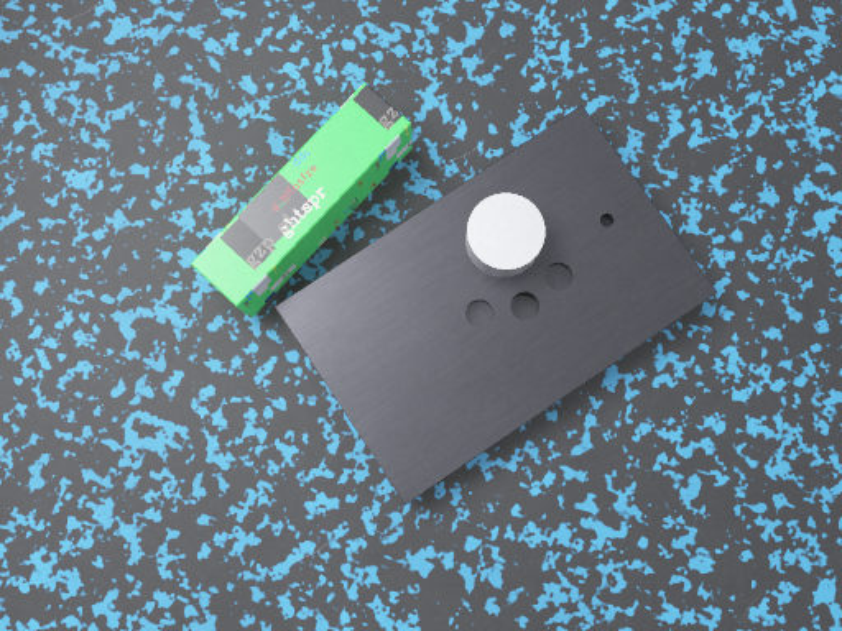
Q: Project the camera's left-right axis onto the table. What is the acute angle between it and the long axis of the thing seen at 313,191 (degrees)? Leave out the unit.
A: 48
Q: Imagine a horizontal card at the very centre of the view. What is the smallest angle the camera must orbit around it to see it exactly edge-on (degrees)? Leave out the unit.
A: 82
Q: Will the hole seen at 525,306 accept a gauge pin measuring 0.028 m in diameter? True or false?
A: false
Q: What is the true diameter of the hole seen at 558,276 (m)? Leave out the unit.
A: 0.016
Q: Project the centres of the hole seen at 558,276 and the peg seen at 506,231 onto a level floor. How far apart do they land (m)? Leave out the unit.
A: 0.038
